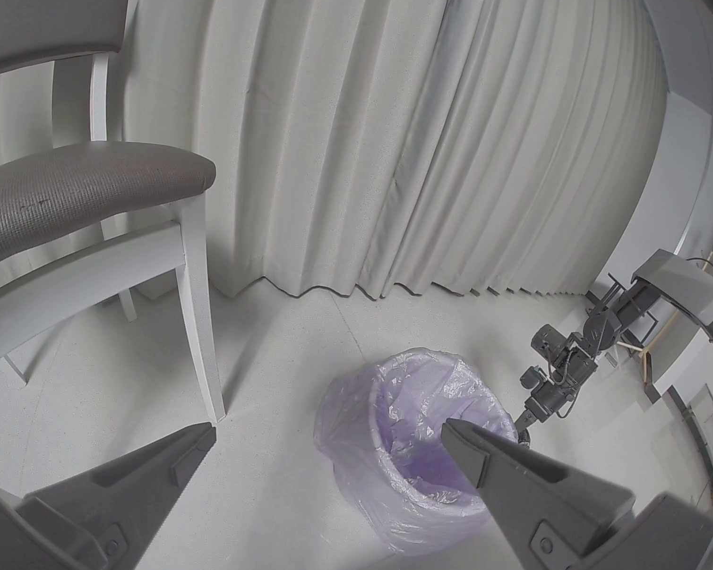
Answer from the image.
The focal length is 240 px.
[INFO] estimated depth of the spot at pixel x=428, y=122: 0.57 metres
[INFO] estimated depth of the spot at pixel x=360, y=93: 0.51 metres
[INFO] the spot at pixel x=168, y=423 z distance from camera: 0.33 metres
[INFO] the spot at pixel x=464, y=102 camera distance: 0.57 metres
[INFO] depth of the spot at pixel x=122, y=207: 0.11 metres
[INFO] point-to-point distance the spot at pixel x=311, y=438–the spot at pixel x=360, y=93: 0.78 metres
